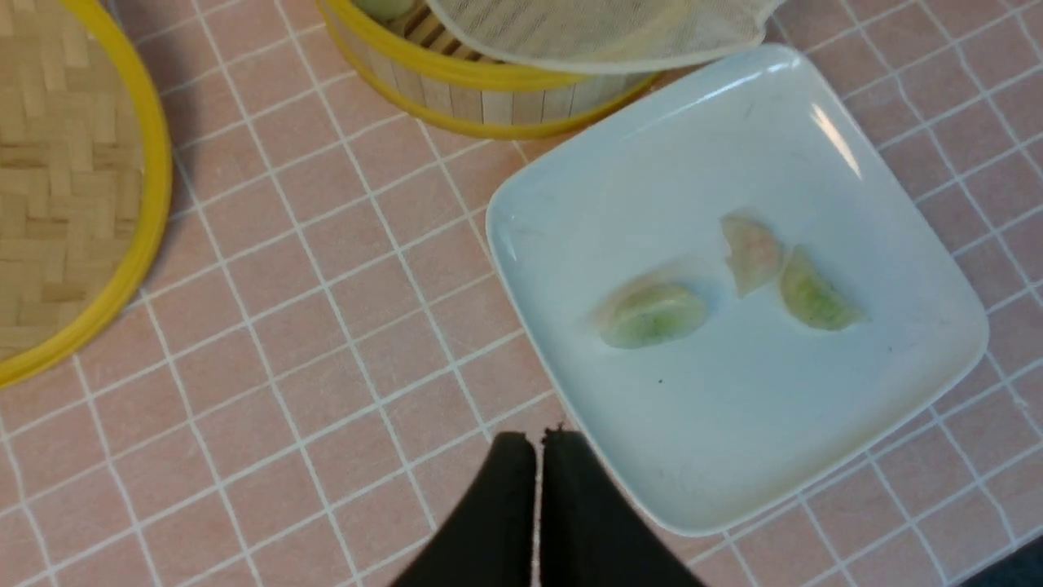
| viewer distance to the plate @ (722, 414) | 42.5 centimeters. |
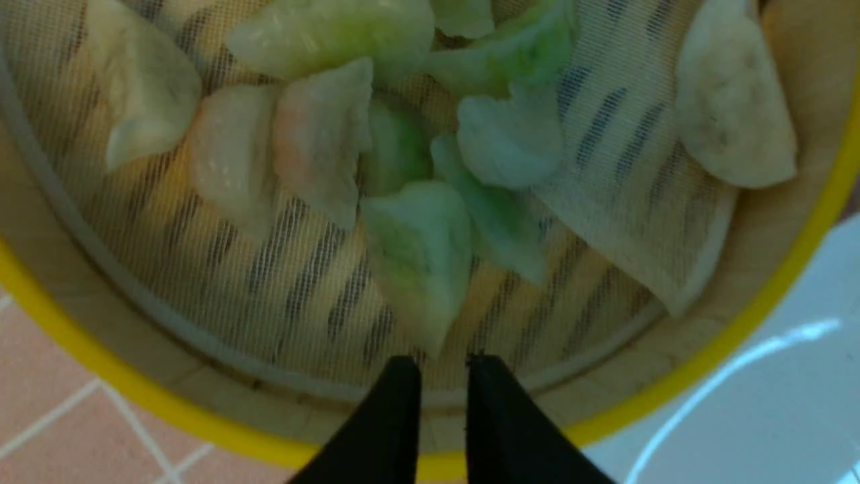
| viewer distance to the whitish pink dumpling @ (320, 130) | 16.9 centimeters. |
